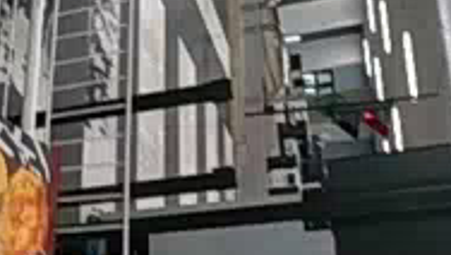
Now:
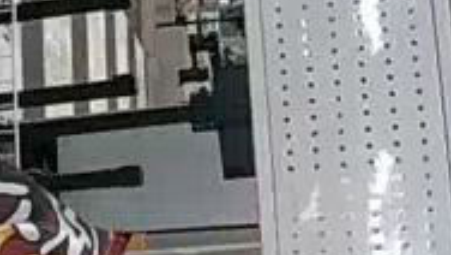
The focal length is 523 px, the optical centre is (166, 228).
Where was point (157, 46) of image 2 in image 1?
[246, 135]
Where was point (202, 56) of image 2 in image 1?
[290, 143]
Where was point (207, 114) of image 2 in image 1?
[322, 211]
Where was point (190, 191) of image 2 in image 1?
out of view
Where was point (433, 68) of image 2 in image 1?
out of view
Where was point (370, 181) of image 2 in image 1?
out of view
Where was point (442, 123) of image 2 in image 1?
out of view
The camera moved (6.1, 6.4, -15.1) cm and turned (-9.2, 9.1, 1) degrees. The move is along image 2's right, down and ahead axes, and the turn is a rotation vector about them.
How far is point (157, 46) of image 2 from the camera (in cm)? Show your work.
In image 1: (246, 135)
Lens distortion: small
With the camera's turn undone = (246, 135) rotated by (9.2, -9.1, -1) degrees = (161, 46)
Disparity in x = 161 - 157 = 4 px, too small to triangulate
Depth by eye ~ 706.5 cm
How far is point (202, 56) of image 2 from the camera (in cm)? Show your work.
In image 1: (290, 143)
Lens distortion: small
With the camera's turn undone = (290, 143) rotated by (9.2, -9.1, -1) degrees = (206, 55)
Disparity in x = 206 - 202 = 4 px, too small to triangulate
Depth by eye ~ 959.9 cm
